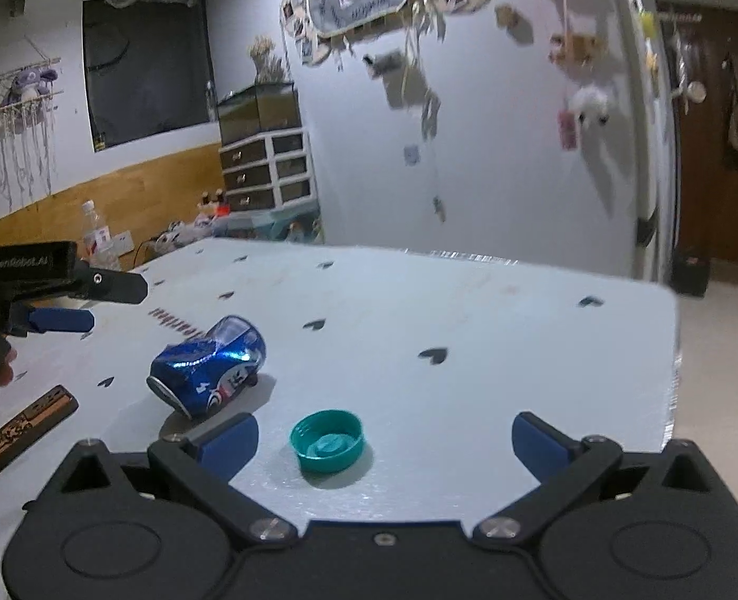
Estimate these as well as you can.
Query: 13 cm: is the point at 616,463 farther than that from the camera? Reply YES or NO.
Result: NO.
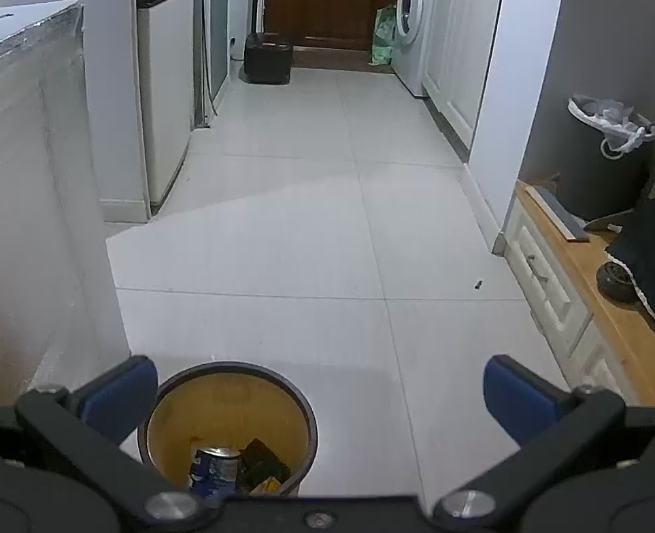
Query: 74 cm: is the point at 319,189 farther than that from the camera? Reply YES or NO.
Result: YES.
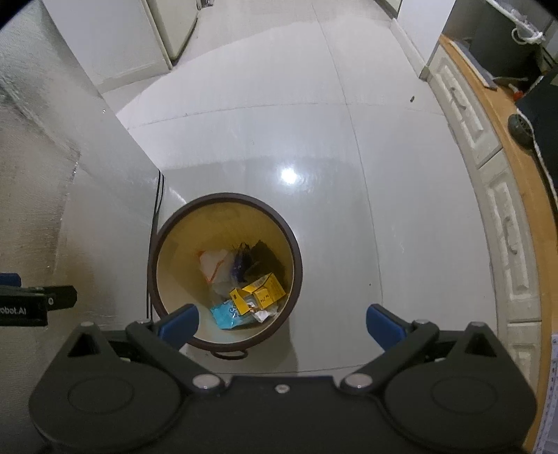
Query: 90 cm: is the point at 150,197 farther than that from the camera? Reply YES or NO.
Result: NO.
